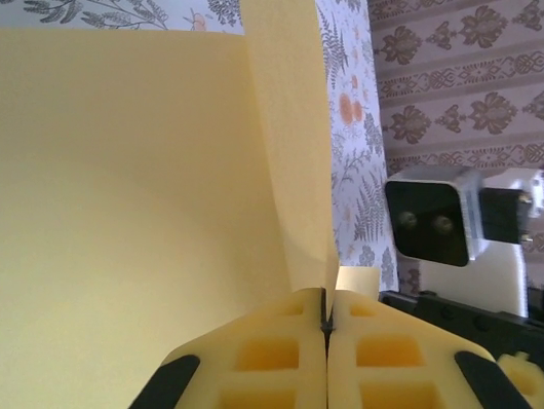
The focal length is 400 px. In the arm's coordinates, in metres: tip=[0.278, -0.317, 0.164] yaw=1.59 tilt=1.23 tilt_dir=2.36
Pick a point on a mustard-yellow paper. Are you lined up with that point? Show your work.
Mustard-yellow paper: at (158, 162)
Spot straight below the gripper: (15, 297)
Gap right in the picture ~ 0.033 m
Gap up in the picture ~ 0.056 m
Picture right, in the arm's axes = (cos(yaw), sin(yaw)) = (cos(1.59), sin(1.59)) = (-0.019, 1.000)
Picture up, in the arm's axes = (-sin(yaw), cos(yaw)) = (-1.000, -0.019)
Move = gap right * picture right + gap up * picture up = 0.033 * (-0.019, 1.000) + 0.056 * (-1.000, -0.019) = (-0.057, 0.032) m
Target = tip + move = (0.278, -0.317) + (-0.057, 0.032) = (0.221, -0.285) m
Distance to move = sqrt((-0.057)**2 + 0.032**2) = 0.065 m
Lined up (within 0.02 m)? 0.065 >= 0.02, so no
